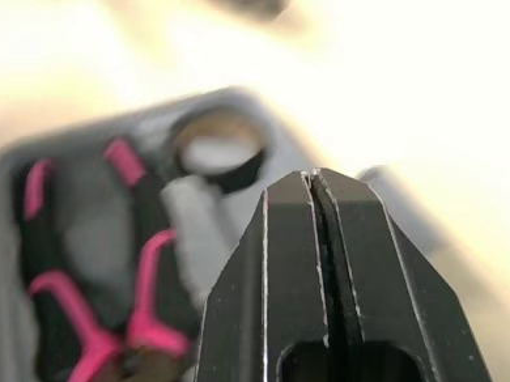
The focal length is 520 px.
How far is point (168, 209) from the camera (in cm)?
19.7
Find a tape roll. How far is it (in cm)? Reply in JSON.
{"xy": [229, 124], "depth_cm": 23.1}
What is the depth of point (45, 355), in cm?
15.7
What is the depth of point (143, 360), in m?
0.15
